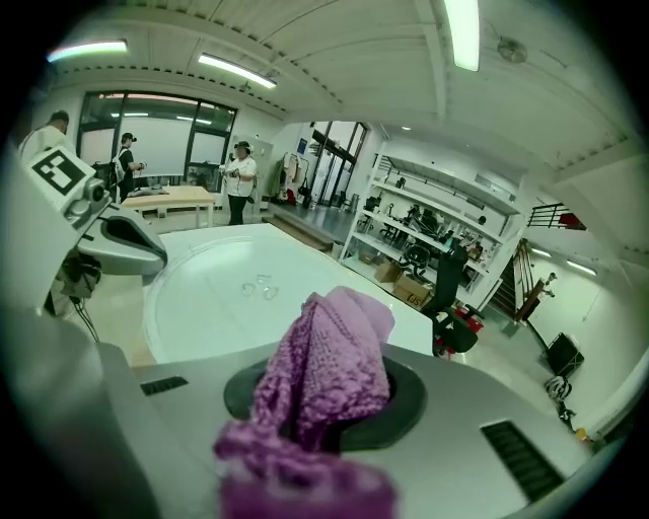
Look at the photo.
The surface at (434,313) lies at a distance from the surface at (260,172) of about 4.3 m.
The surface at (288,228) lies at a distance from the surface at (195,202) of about 2.0 m.
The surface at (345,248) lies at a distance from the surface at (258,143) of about 3.2 m.
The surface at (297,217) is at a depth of 3.8 m.
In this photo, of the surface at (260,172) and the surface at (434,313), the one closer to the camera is the surface at (434,313).
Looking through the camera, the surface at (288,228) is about 3.1 m away.
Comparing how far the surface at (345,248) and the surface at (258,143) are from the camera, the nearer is the surface at (345,248).
